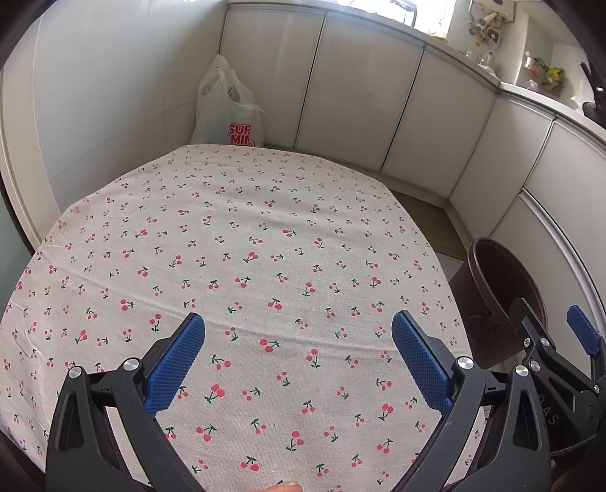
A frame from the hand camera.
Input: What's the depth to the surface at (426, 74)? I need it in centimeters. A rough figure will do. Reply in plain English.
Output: The camera sees the surface at (426, 74) at a depth of 61 cm.
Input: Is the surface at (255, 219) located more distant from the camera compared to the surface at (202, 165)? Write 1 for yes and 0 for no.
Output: 0
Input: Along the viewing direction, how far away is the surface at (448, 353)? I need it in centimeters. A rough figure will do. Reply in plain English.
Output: The distance from the camera to the surface at (448, 353) comes out to 7 cm.
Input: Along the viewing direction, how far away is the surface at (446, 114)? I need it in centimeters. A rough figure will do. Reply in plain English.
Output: From where the picture was taken, the surface at (446, 114) is about 71 cm away.
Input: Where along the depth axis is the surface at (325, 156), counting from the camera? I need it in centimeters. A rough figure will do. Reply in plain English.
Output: From the viewpoint of this photo, the surface at (325, 156) is 97 cm away.
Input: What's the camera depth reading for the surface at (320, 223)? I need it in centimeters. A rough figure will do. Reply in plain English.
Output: Along the camera's viewing axis, the surface at (320, 223) is 33 cm out.
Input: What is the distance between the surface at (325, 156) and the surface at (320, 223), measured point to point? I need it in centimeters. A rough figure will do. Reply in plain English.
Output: The vector from the surface at (325, 156) to the surface at (320, 223) has a length of 75 cm.
